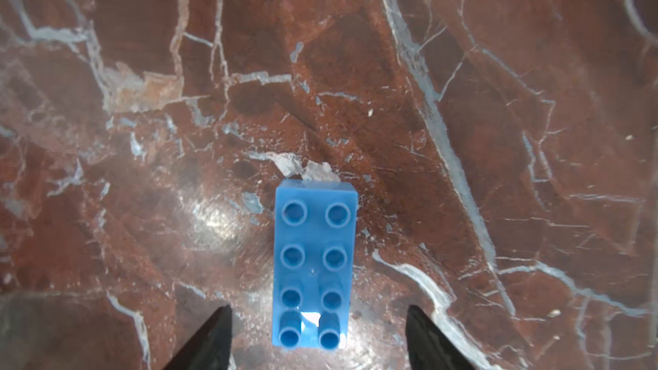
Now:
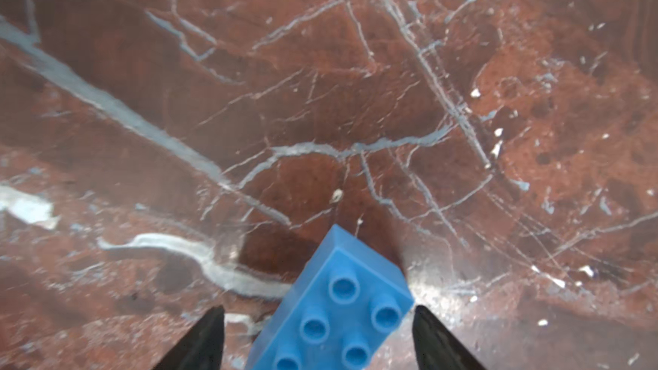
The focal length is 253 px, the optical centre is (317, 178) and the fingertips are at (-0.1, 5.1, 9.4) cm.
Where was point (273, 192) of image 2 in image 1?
[517, 288]
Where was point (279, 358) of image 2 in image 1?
out of view
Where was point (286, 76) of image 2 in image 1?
[576, 224]
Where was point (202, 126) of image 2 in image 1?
[504, 221]
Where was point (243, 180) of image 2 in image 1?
[505, 270]
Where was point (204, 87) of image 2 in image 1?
[523, 199]
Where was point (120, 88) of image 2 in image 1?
[469, 164]
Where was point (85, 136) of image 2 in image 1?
[421, 178]
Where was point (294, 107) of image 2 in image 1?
[568, 244]
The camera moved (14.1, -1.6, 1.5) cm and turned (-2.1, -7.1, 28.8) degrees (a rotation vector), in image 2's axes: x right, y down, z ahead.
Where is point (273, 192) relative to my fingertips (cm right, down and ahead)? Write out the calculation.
Same point in image 1: (517, 288)
Lens distortion: small
With the camera's turn undone = (517, 288) rotated by (2.1, 7.1, -28.8) degrees = (602, 160)
Parallax in x = 602 - 273 = 329 px
Pixels from centre = 602 - 317 = 285 px
Depth = (focal length × move right - pixels from centre × move ahead) / parallax = (253 × 14.1 - 285 × 1.5) / 329 = (3567.3 - 427.5) / 329 = 3139.8 / 329 = 9.5 cm
Right of the camera = (x - centre x) × depth / focal length = (273 - 317) × 9.5 / 253 = -1.7 cm
Down from the camera = (y - centre y) × depth / focal length = (192 - 178) × 9.5 / 253 = 0.5 cm
Offset = (right, down, depth) - fingertips = (-1.7, 0.5, 9.5) - (-0.1, 5.1, 9.4) = (-1.6, -4.6, 0.1) cm
Between the fingers? no
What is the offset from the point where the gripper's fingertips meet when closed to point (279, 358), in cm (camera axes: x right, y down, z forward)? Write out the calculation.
Same point in image 1: out of view, so can't triangulate
Depth by eye ≈ 8.1 cm
Right of the camera ≈ -1.2 cm
Down from the camera ≈ 5.4 cm
Offset = (right, down, depth) - fingertips = (-1.2, 5.4, 8.1) - (-0.1, 5.1, 9.4) = (-1.1, 0.3, -1.3) cm
Between the fingers? yes
